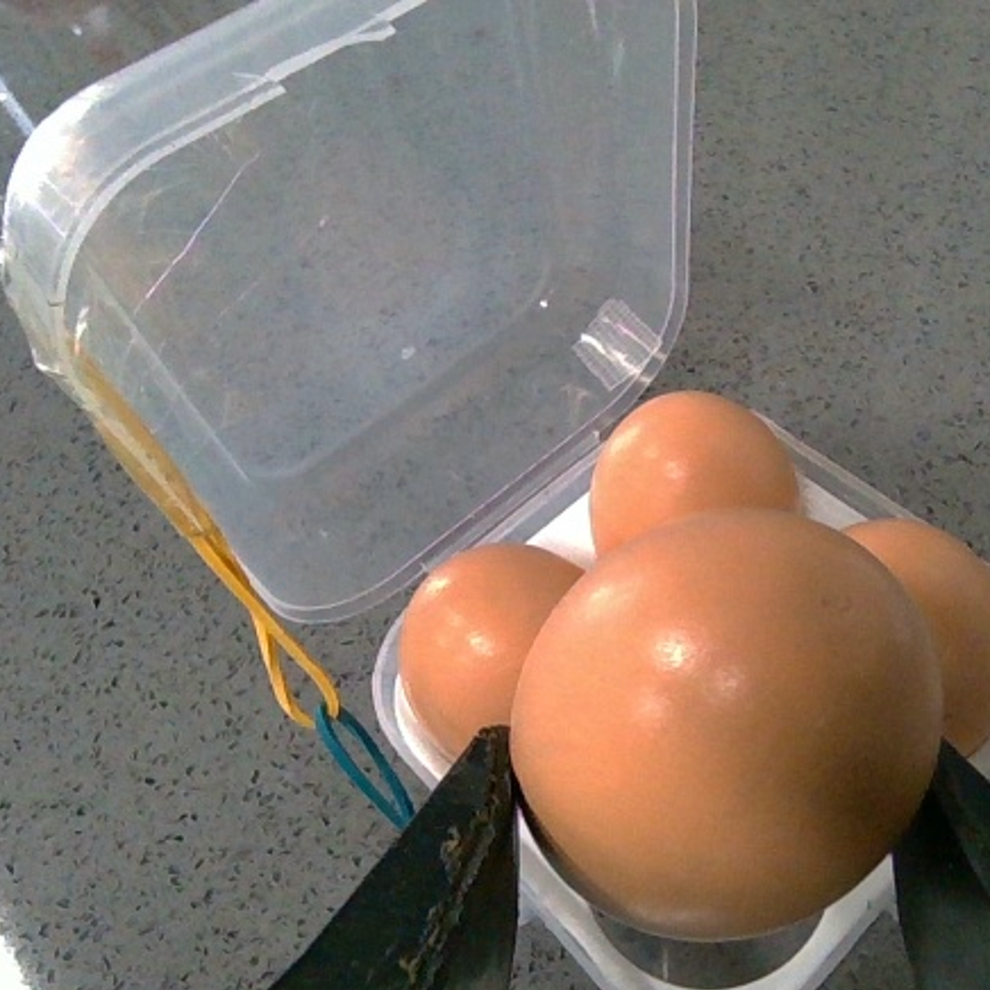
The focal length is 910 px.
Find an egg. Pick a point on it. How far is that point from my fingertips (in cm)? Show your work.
Where the fingertips would meet: at (685, 759), depth ≈ 10.0 cm
Egg: at (727, 709), depth ≈ 7.9 cm
Forward = object depth − fingertip depth = 7.9 − 10.0 = -2.1 cm
Right of the fingertips ≈ 0.2 cm
Down from the fingertips ≈ -0.9 cm
Distance = √(forward² + right² + down²) = √((-2.1)² + 0.2² + (-0.9)²) = 2.3 cm
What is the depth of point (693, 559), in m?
0.086
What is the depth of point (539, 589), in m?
0.151
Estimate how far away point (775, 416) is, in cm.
24.0
